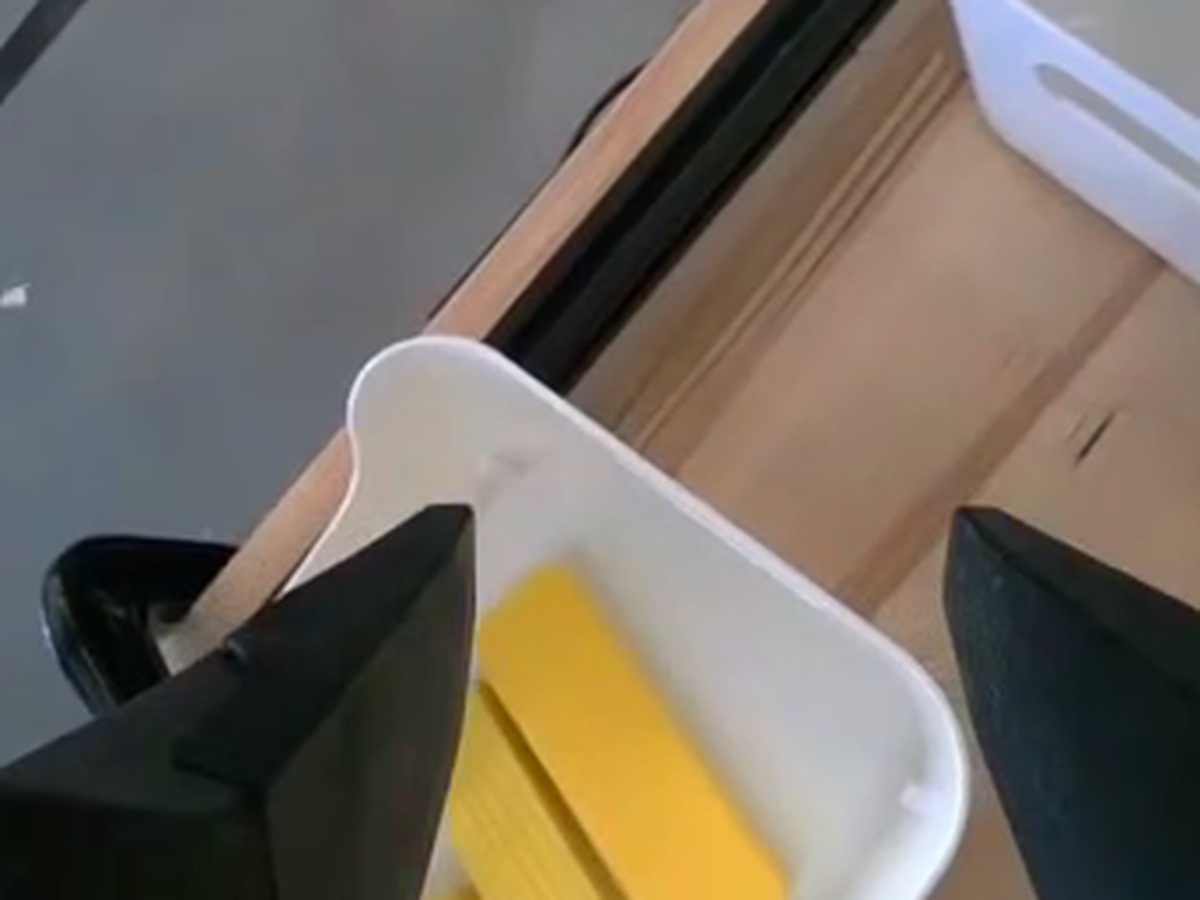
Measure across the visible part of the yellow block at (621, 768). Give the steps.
Actual span: about 3.2 cm
Opposite edges: (566, 807), (681, 727)
Span in pixels = sqrt((681 - 566)^2 + (807 - 727)^2) = 140 px
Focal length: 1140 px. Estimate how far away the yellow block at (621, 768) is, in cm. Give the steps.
Depth = focal length * actual span / span in pixels = 1140 * 3.2 / 140 = 26.1 cm
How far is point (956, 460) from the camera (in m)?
0.27
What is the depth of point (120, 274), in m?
1.47
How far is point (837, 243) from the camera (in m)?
0.29
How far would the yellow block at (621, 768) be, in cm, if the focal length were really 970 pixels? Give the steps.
Depth = focal length * actual span / span in pixels = 970 * 3.2 / 140 = 22.2 cm
